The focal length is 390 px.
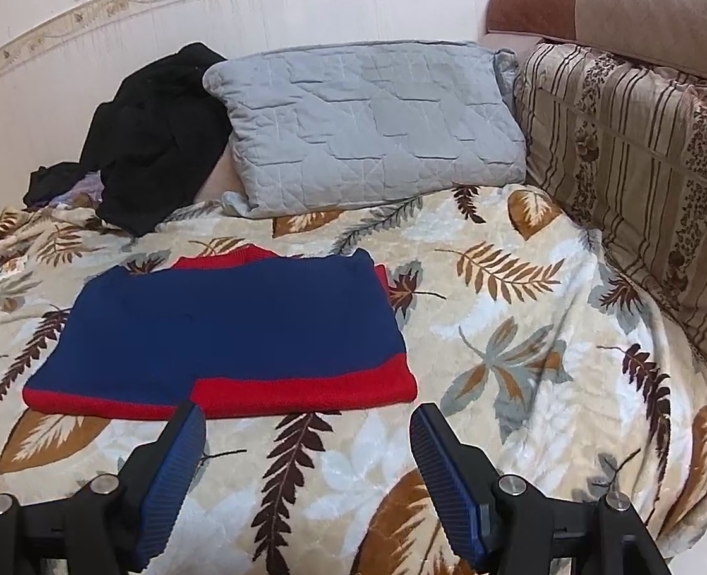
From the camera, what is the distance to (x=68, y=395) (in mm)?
304

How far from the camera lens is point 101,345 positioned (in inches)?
14.22

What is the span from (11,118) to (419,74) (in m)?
1.23

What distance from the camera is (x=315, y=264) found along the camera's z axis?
1.610ft

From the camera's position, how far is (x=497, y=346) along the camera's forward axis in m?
0.39

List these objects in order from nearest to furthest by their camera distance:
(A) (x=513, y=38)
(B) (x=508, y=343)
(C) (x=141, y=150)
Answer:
(B) (x=508, y=343) → (C) (x=141, y=150) → (A) (x=513, y=38)

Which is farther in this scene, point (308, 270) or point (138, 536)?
point (308, 270)

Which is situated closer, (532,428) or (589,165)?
(532,428)

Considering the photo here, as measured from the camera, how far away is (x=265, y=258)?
522mm

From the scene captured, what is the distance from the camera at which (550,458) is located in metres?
0.27

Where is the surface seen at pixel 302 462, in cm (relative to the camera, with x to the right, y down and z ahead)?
(-3.8, 14.0, 28.8)

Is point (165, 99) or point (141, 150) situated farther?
point (165, 99)

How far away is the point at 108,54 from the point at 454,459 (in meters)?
1.21

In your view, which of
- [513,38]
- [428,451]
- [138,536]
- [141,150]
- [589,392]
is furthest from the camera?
[513,38]

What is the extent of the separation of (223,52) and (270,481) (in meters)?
1.02

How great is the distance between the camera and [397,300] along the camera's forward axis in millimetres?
474

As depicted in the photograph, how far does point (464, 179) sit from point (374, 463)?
0.56 meters

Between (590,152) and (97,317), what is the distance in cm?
79.1

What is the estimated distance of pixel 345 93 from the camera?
654 mm

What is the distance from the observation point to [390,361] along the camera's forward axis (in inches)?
14.02

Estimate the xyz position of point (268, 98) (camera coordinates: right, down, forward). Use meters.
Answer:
(-0.145, -0.344, 0.636)

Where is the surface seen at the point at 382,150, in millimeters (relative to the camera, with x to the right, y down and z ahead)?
(54, -237, 645)

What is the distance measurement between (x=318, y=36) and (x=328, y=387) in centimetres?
93.3
